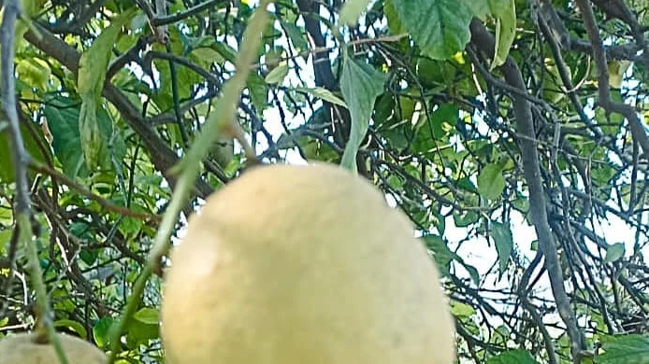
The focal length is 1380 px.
**Question:** what length is the green leaf at (93,91)
Tell me briefly.
**Answer:** 79mm.

**Question:** the depth at the large yellow lemon at (308,337)? Tell me briefly.
**Answer:** Around 359mm.

**Question:** distance camera the green leaf at (93,91)
Tell me briefly.
**Answer:** About 701mm from the camera.

